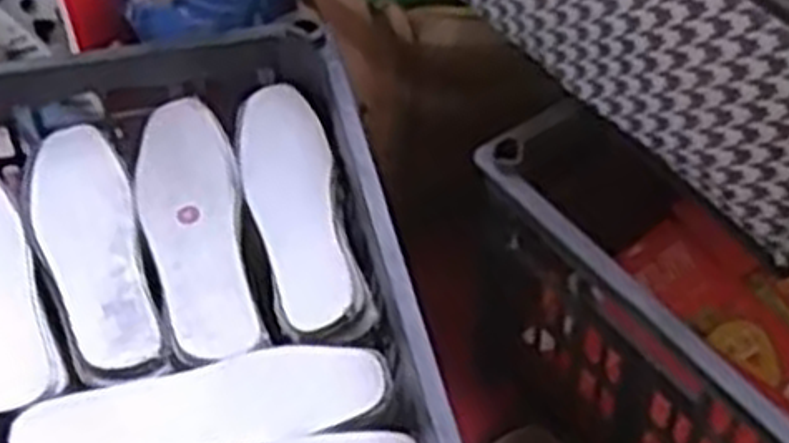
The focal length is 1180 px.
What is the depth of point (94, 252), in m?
0.80
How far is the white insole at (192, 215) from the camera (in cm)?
81.5
